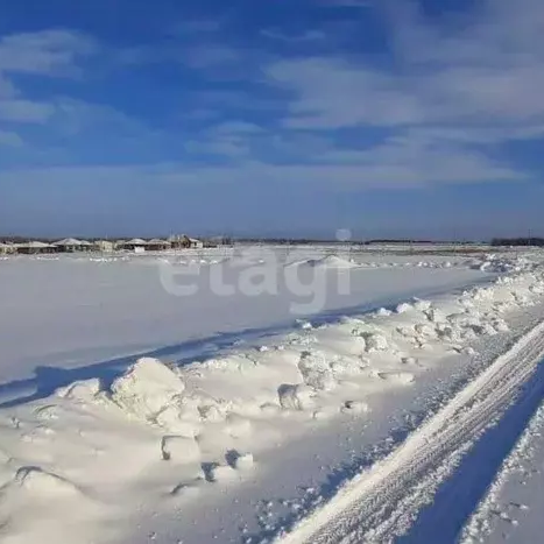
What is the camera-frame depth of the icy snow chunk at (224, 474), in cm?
606.2
